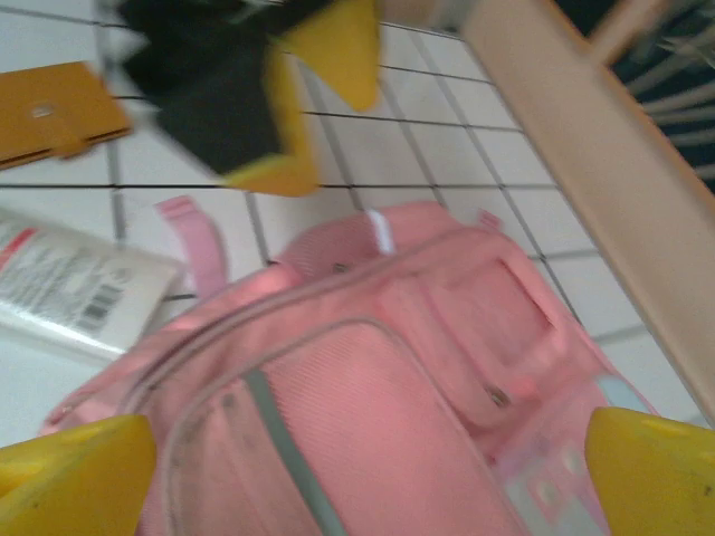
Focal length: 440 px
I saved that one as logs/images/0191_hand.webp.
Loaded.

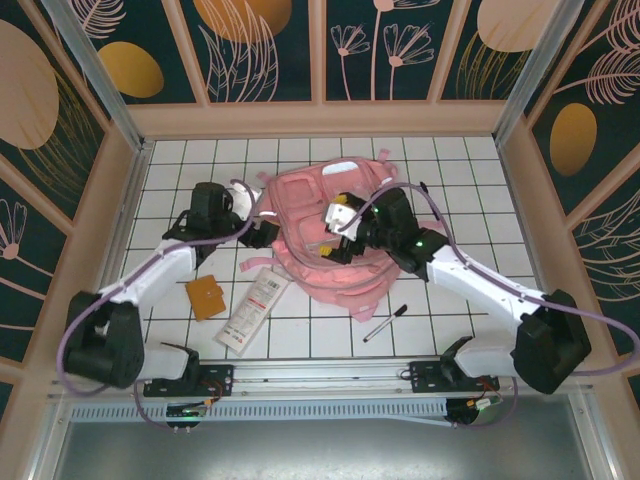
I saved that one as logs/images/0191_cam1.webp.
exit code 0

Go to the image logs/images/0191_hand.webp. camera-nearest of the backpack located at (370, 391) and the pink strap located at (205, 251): The backpack.
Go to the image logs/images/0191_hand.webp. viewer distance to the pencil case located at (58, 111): 326 millimetres.
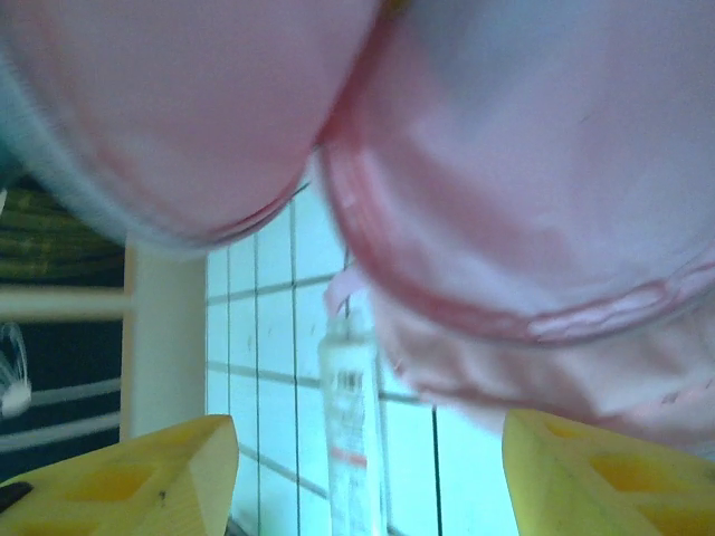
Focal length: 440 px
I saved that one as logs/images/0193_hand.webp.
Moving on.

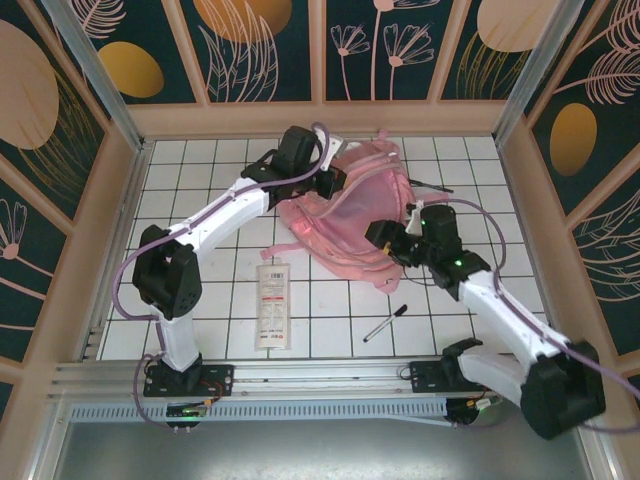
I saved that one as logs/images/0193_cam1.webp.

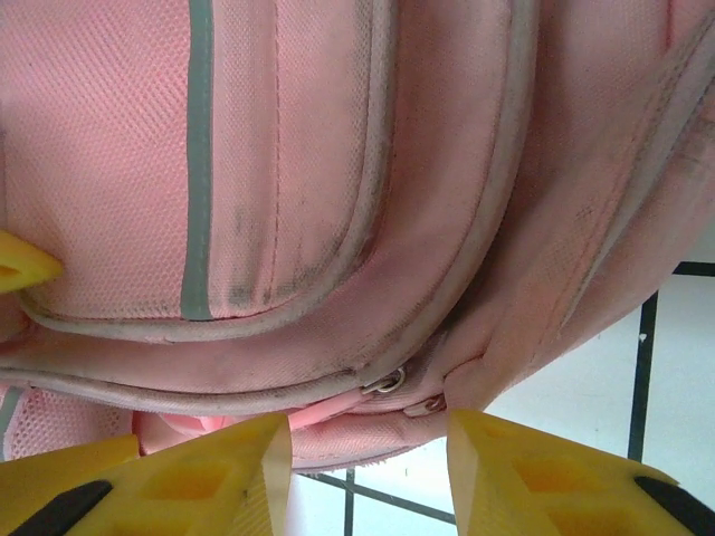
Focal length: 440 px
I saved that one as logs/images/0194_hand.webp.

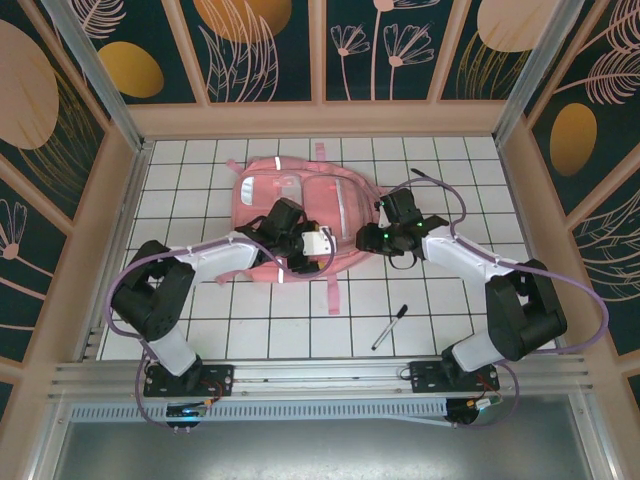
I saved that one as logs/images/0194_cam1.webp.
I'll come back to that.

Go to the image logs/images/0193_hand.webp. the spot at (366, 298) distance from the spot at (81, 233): 572 millimetres.
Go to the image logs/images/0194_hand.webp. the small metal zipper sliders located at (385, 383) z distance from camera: 116 millimetres.
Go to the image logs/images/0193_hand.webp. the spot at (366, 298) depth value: 366 millimetres.
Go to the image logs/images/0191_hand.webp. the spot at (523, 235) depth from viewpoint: 486 millimetres.
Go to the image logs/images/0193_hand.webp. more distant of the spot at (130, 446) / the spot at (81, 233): The spot at (81, 233).
